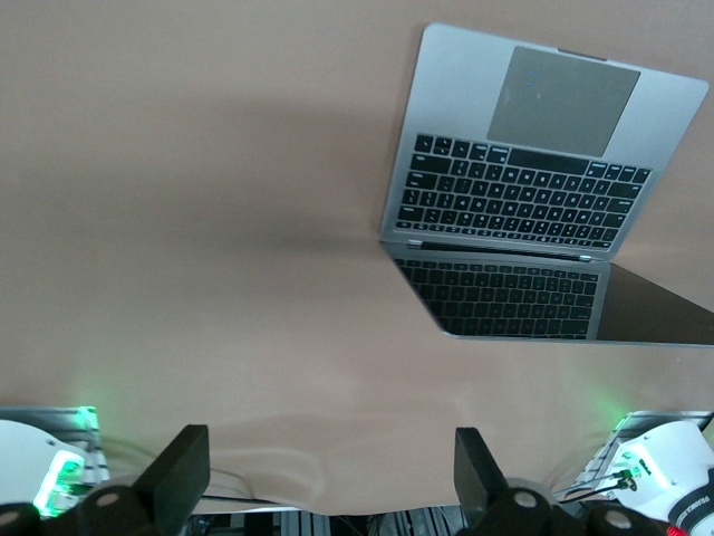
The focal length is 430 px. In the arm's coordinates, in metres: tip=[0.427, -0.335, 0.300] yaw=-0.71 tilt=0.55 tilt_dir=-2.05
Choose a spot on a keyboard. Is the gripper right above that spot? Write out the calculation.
Keyboard: pixel (472, 189)
Going straight down, the gripper lands at: (302, 155)
Offset right in the picture ≈ 0.172 m
Offset up in the picture ≈ -0.046 m
Picture right, in the arm's axes = (cos(yaw), sin(yaw)) = (cos(-0.71), sin(-0.71)) = (0.758, -0.652)
Picture up, in the arm's axes = (-sin(yaw), cos(yaw)) = (0.652, 0.758)
Move = offset right × picture right + offset up × picture up = 0.172 × (0.758, -0.652) + (-0.046) × (0.652, 0.758) = (0.100, -0.147) m
Target = tip + move = (0.427, -0.335) + (0.100, -0.147) = (0.527, -0.482) m
Distance to move = √(0.100² + (-0.147)²) = 0.178 m
Lined up (within 0.02 m)? 0.178 ≥ 0.02, so no
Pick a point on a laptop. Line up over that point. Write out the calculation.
Laptop: pixel (537, 147)
Going straight down, the gripper lands at: (302, 155)
Offset right in the picture ≈ 0.236 m
Offset up in the picture ≈ -0.007 m
Picture right, in the arm's axes = (cos(yaw), sin(yaw)) = (cos(-0.71), sin(-0.71)) = (0.758, -0.652)
Picture up, in the arm's axes = (-sin(yaw), cos(yaw)) = (0.652, 0.758)
Move = offset right × picture right + offset up × picture up = 0.236 × (0.758, -0.652) + (-0.007) × (0.652, 0.758) = (0.174, -0.159) m
Target = tip + move = (0.427, -0.335) + (0.174, -0.159) = (0.601, -0.494) m
Distance to move = √(0.174² + (-0.159)²) = 0.236 m
Lined up already (within 0.02 m)? 0.236 ≥ 0.02, so no
